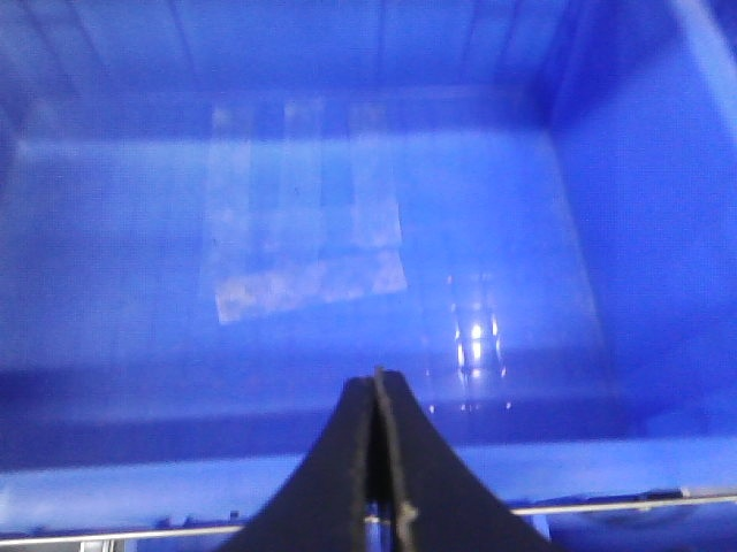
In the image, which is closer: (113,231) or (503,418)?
(503,418)

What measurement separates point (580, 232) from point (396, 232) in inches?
4.79

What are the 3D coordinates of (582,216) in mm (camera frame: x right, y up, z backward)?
(137, 31, -372)

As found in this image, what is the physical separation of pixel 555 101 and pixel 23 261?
0.37 m

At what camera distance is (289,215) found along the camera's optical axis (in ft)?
1.26

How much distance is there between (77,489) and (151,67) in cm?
31.7

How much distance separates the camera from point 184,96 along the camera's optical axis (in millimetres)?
428

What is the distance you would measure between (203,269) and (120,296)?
0.169ft

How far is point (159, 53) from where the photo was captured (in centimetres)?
39.2

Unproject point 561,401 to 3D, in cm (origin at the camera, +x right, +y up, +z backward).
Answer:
(10.8, -7.9, -32.5)

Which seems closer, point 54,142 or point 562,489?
point 562,489

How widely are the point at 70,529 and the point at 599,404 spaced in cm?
27.0

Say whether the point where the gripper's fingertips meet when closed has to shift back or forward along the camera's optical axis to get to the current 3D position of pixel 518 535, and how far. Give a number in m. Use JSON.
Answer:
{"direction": "back", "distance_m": 0.054}

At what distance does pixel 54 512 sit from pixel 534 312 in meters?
0.27

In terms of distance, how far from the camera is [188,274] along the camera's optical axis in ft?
1.18

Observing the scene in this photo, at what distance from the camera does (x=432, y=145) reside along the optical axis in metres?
0.41

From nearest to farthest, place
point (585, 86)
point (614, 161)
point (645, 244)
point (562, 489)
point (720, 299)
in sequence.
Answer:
point (562, 489)
point (720, 299)
point (645, 244)
point (614, 161)
point (585, 86)

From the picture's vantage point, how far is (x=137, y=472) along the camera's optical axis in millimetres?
172

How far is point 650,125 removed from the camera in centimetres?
29.4

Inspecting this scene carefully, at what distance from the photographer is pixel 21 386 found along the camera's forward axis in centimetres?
31.9

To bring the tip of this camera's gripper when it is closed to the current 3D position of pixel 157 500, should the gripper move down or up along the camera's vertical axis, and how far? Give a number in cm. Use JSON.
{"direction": "down", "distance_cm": 3.9}

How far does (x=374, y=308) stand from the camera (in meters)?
0.35

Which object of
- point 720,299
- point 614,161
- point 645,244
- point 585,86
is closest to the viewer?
point 720,299

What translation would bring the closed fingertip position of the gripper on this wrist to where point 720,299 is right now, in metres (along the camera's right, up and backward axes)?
(0.150, 0.016, -0.131)

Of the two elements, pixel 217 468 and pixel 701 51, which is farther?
pixel 701 51

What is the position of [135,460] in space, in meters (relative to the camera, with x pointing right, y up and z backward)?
(-0.125, -0.104, -0.300)

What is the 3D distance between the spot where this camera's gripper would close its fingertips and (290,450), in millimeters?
204
